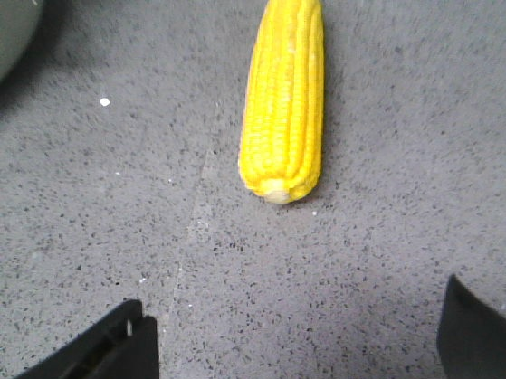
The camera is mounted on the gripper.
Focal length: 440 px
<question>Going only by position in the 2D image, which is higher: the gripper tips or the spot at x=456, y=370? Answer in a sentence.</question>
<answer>The gripper tips are higher in the 2D image.</answer>
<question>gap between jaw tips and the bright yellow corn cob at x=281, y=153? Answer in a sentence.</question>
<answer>The gap from the gripper tips to the bright yellow corn cob is around 0.140 meters.</answer>
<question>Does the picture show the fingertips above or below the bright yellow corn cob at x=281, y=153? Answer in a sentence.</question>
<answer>The fingertips appear below the bright yellow corn cob at x=281, y=153 in the picture.</answer>
